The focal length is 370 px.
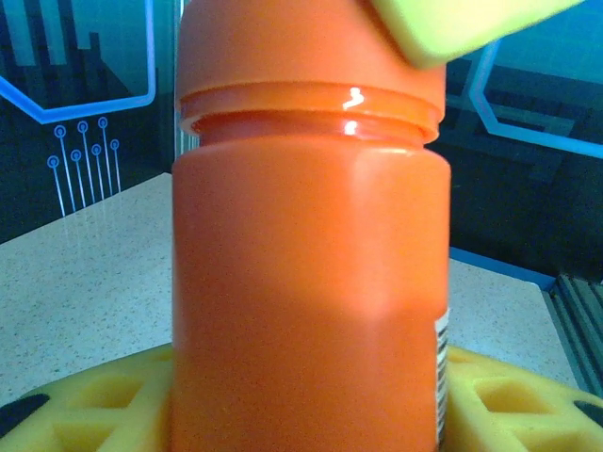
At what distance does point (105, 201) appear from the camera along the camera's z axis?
1.972 feet

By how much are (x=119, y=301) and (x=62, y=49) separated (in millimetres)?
338

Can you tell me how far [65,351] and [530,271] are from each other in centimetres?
68.1

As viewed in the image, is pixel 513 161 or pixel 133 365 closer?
pixel 133 365

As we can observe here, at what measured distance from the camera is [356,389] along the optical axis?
0.049 meters

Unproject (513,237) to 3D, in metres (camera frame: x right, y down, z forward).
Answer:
(0.360, 0.021, 0.616)

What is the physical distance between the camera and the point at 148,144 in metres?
0.674

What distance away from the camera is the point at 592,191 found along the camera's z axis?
1.802 feet

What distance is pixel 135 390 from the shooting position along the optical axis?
66 millimetres

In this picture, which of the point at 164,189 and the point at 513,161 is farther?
the point at 164,189

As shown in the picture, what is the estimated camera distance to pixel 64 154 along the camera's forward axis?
1.701ft

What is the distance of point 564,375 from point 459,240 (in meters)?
0.280

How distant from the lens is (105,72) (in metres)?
0.542

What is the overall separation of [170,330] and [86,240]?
0.703 feet

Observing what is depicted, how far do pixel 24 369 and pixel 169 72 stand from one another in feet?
1.757

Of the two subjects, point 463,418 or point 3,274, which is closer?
point 463,418

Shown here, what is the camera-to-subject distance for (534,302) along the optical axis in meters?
0.530

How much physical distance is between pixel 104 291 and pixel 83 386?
407mm

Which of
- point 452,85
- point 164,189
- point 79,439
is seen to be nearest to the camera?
point 79,439

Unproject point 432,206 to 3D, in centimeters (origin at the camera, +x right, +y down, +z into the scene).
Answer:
(2.0, -0.3, 5.5)

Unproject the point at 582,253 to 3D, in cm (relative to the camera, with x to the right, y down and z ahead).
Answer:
(45.6, 4.6, 58.8)

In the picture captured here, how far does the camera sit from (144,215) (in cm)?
58.4

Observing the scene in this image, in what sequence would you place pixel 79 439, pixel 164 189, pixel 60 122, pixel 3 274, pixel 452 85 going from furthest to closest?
1. pixel 164 189
2. pixel 452 85
3. pixel 60 122
4. pixel 3 274
5. pixel 79 439
